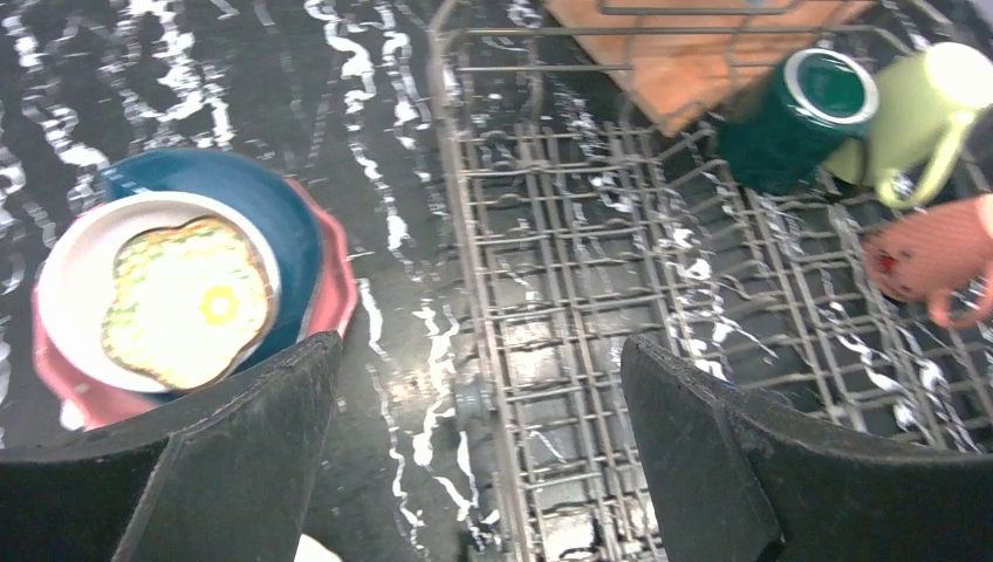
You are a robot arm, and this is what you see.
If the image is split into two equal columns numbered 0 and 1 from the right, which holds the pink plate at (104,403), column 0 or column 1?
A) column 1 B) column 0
A)
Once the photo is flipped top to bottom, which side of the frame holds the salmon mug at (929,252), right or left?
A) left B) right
B)
